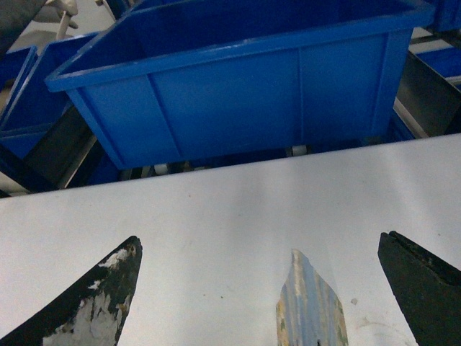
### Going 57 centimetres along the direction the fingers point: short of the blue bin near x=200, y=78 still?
no

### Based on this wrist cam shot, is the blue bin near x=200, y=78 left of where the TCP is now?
yes

